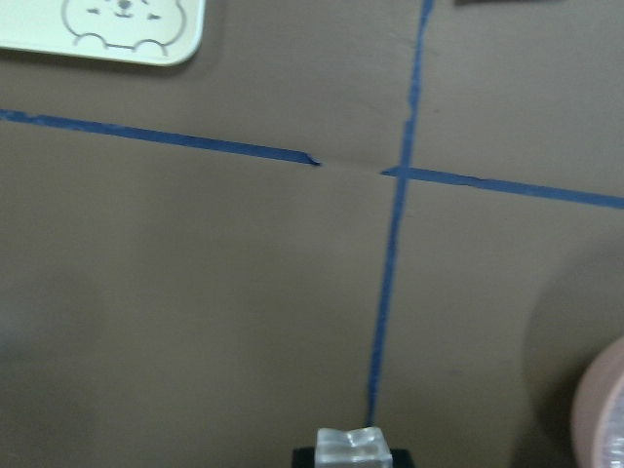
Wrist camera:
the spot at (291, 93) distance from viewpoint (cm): 40.1
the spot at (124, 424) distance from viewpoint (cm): 41.7
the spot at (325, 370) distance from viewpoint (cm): 40.8
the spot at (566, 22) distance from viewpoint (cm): 38.9
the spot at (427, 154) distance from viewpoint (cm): 39.7
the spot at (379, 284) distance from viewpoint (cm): 40.3
